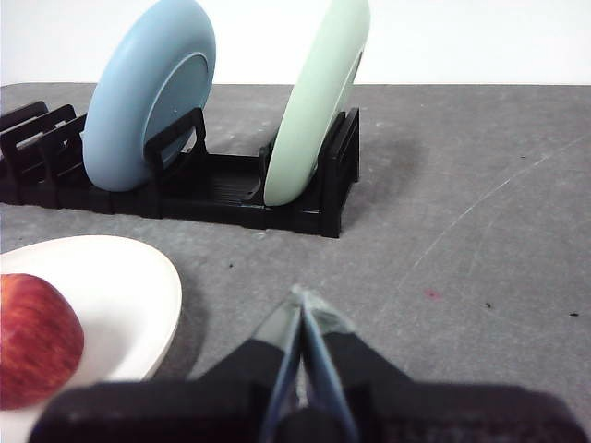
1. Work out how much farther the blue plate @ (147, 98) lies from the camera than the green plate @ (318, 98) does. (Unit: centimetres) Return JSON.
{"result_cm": 5.5}
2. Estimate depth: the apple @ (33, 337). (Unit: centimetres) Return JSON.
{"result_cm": 21.6}
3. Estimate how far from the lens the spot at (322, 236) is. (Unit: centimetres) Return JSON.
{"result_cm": 36.9}
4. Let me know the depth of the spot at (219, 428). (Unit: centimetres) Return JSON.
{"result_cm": 5.3}
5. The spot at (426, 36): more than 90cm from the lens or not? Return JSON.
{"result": false}
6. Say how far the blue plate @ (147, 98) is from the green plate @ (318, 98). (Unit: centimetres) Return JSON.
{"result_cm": 14.7}
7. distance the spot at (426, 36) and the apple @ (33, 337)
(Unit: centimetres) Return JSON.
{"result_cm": 69.0}
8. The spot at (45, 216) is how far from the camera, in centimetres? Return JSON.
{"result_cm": 43.0}
